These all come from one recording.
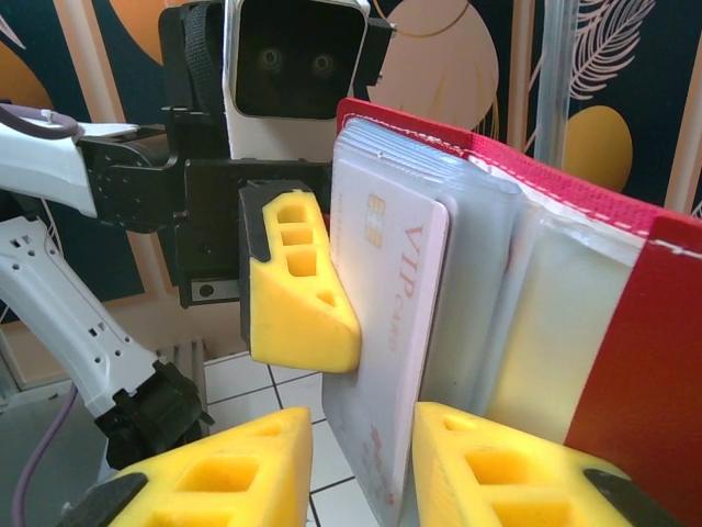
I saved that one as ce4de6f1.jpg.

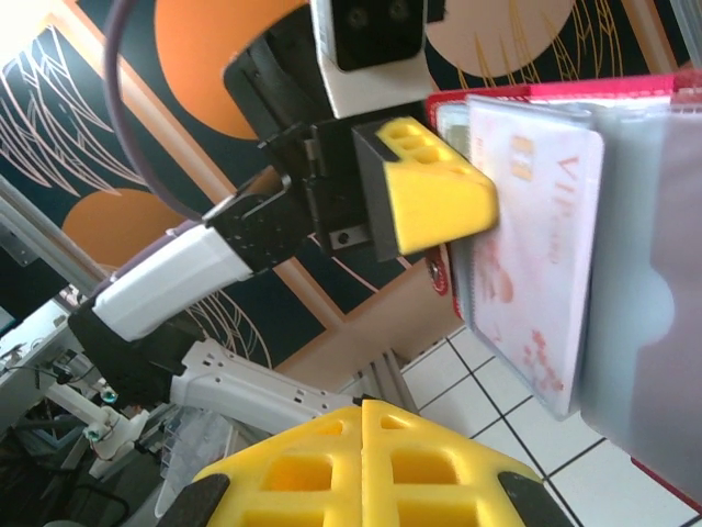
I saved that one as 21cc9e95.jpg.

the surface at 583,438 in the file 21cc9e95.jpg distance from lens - 46.0 cm.
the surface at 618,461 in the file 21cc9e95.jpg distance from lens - 42.1 cm.
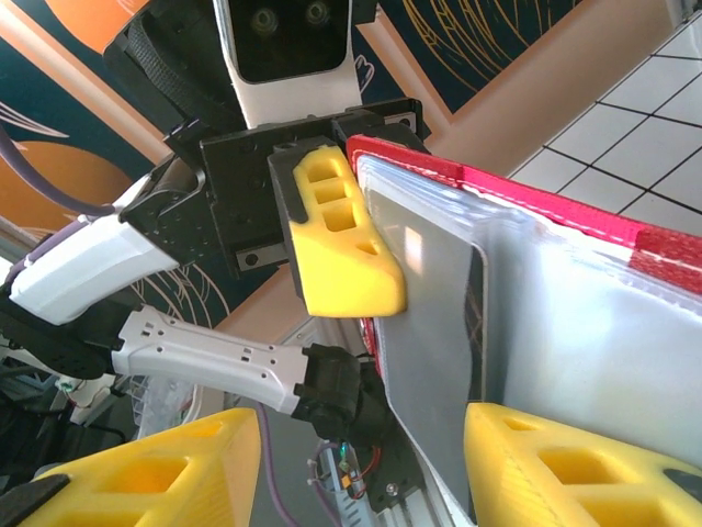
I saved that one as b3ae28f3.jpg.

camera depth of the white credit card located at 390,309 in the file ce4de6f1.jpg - 9.8 cm.
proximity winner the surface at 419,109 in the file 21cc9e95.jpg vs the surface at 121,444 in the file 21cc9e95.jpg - The surface at 419,109 in the file 21cc9e95.jpg.
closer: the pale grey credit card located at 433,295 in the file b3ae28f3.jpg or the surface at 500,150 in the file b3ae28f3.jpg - The pale grey credit card located at 433,295 in the file b3ae28f3.jpg.
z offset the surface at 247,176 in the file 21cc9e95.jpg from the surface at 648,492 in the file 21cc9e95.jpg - 29.6 cm.
